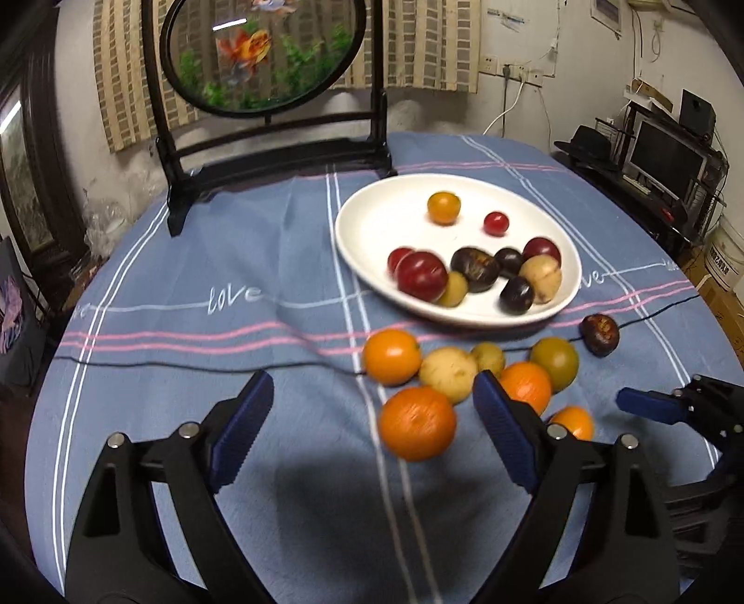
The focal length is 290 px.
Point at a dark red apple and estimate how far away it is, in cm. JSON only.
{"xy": [419, 273], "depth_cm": 19.5}
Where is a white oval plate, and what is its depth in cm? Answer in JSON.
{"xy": [383, 217], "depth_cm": 31.6}
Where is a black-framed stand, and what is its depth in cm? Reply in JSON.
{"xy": [187, 187], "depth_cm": 37.1}
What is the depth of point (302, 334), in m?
0.214
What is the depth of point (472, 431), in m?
0.162
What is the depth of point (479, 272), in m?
0.225
